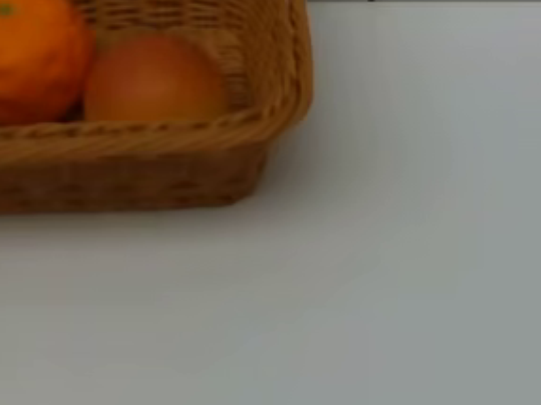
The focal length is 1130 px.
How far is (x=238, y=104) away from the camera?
0.597 meters

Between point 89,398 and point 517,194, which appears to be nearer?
point 89,398

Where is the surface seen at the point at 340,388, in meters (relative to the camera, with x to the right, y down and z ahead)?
(0.028, 0.077, 0.463)

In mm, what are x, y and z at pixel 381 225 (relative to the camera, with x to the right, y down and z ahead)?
(52, 10, 534)

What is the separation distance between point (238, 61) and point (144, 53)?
93 mm

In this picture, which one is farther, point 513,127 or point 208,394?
point 513,127

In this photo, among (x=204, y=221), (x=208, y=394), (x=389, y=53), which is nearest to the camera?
(x=208, y=394)

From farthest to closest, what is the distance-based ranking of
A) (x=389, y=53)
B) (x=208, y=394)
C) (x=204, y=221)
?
(x=389, y=53), (x=204, y=221), (x=208, y=394)

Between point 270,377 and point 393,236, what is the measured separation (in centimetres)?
10.0

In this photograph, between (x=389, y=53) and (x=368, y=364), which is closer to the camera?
(x=368, y=364)

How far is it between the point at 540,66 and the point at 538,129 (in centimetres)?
5.5

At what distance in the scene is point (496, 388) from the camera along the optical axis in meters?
0.456

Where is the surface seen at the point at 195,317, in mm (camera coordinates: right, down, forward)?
(-33, 50, 498)

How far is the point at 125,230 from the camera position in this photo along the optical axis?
54.2 cm

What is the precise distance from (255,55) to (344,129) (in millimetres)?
59

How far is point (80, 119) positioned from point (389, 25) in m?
0.189

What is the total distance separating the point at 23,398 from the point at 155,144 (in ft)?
0.384

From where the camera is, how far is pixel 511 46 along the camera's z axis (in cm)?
63.7

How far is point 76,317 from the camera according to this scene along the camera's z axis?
19.79 inches

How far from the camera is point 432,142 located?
1.898ft

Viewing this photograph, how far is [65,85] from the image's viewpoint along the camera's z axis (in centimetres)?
56.0

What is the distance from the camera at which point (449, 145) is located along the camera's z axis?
57.5 centimetres

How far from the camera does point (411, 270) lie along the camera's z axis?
511 millimetres
